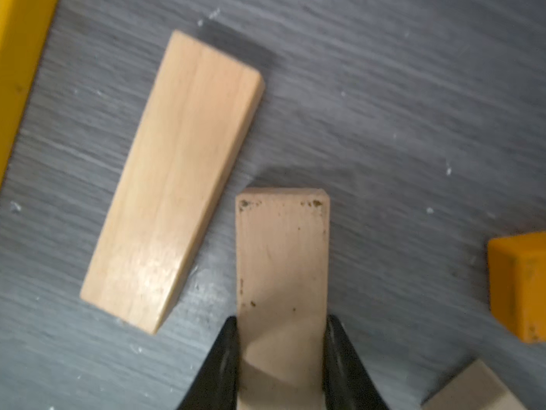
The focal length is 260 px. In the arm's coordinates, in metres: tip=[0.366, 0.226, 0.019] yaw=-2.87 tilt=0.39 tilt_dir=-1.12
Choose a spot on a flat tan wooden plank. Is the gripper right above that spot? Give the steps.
Flat tan wooden plank: pixel (282, 268)
Going straight down, the gripper lands at: (287, 327)
Offset right in the image ≈ -0.002 m
Offset up in the image ≈ 0.026 m
Image right, in the arm's axes = (cos(yaw), sin(yaw)) = (cos(-2.87), sin(-2.87)) = (-0.963, -0.268)
Image up, in the arm's axes = (-sin(yaw), cos(yaw)) = (0.268, -0.963)
Move = offset right × image right + offset up × image up = -0.002 × (-0.963, -0.268) + 0.026 × (0.268, -0.963) = (0.009, -0.025) m
Target = tip + move = (0.366, 0.226) + (0.009, -0.025) = (0.375, 0.201) m
Length of the move = √(0.009² + (-0.025)²) = 0.027 m
Lined up (within 0.02 m)? 0.027 ≥ 0.02, so no
